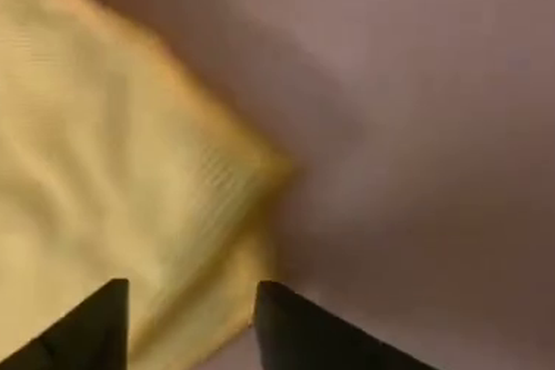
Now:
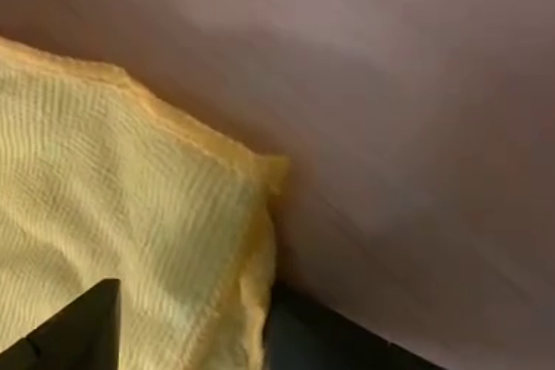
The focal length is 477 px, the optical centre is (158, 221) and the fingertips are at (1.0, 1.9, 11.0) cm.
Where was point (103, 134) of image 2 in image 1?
[122, 93]
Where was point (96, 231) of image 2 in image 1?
[92, 181]
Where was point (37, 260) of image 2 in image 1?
[24, 193]
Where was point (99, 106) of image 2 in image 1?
[126, 65]
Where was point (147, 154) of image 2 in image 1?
[162, 121]
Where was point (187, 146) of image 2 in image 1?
[204, 127]
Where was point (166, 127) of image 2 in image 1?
[187, 104]
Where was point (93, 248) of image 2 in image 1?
[85, 196]
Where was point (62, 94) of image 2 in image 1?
[94, 44]
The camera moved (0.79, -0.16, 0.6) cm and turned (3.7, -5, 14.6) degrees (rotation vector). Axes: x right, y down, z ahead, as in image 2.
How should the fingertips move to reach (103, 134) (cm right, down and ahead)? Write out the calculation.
Match in image 1: (122, 93)
Lens distortion: small
Corrected for the turn = (122, 93) rotated by (-3.7, 5, -14.6) degrees = (137, 133)
Parallax in x = 137 − 103 = 34 px
Pixels from centre = 137 − 158 = -21 px
Depth = (focal length × move right − pixels from centre × move ahead) ÷ parallax = (477 × 0.79 − (-21) × 0.6) ÷ 34 = (376.83 − (-12.6)) ÷ 34 = 389.43 ÷ 34 = 11.5 cm
Right of the camera = (x − centre x) × depth ÷ focal length = (103 − 158) × 11.5 ÷ 477 = -1.3 cm
Down from the camera = (y − centre y) × depth ÷ focal length = (134 − 221) × 11.5 ÷ 477 = -2.1 cm
From the fingertips = (right, down, depth) − fingertips = (-1.3, -2.1, 11.5) − (1.0, 1.9, 11.0) = (-2.3, -4.0, 0.5) cm
Between the fingers? no
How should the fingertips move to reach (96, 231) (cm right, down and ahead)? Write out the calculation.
Match in image 1: (92, 181)
Lens distortion: small
Corrected for the turn = (92, 181) rotated by (-3.7, 5, -14.6) degrees = (130, 224)
Parallax in x = 130 − 96 = 34 px
Pixels from centre = 130 − 158 = -28 px
Depth = (focal length × move right − pixels from centre × move ahead) ÷ parallax = (477 × 0.79 − (-28) × 0.6) ÷ 34 = (376.83 − (-16.8)) ÷ 34 = 393.63 ÷ 34 = 11.6 cm
Right of the camera = (x − centre x) × depth ÷ focal length = (96 − 158) × 11.6 ÷ 477 = -1.5 cm
Down from the camera = (y − centre y) × depth ÷ focal length = (231 − 221) × 11.6 ÷ 477 = 0.2 cm
From the fingertips = (right, down, depth) − fingertips = (-1.5, 0.2, 11.6) − (1.0, 1.9, 11.0) = (-2.5, -1.7, 0.6) cm
Between the fingers? maybe
